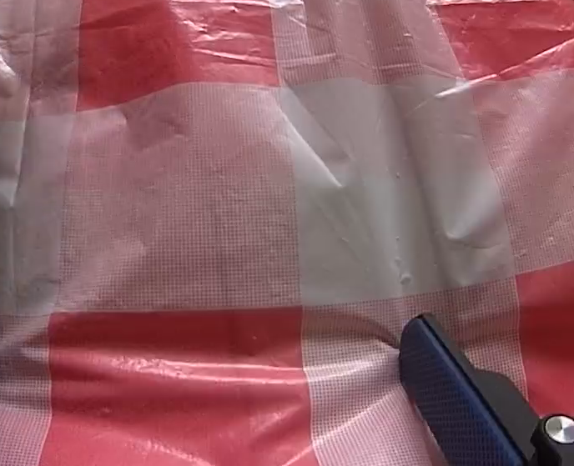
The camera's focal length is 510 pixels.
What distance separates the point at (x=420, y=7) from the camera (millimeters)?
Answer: The camera is 133 mm from the point at (x=420, y=7).
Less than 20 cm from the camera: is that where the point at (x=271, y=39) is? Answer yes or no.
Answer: Yes
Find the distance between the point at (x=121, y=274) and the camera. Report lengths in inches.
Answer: I'd estimate 4.1 in.
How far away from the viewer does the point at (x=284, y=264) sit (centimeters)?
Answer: 10.9 cm, roughly.
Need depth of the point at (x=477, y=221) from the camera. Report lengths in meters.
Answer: Close to 0.114 m.
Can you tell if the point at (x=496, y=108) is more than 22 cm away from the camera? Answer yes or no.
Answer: No
